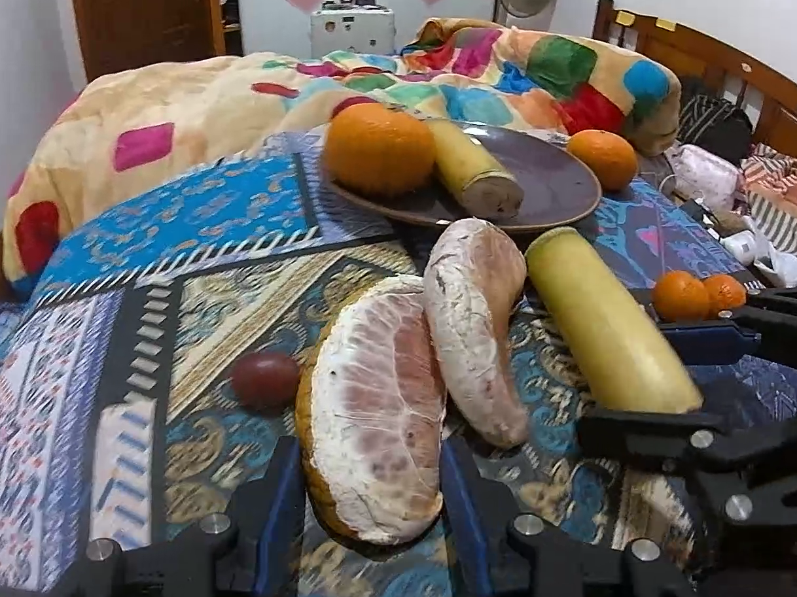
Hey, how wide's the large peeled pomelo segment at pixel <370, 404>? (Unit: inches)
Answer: Approximately 1.8 inches.
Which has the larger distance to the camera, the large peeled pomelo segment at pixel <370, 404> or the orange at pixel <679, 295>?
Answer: The orange.
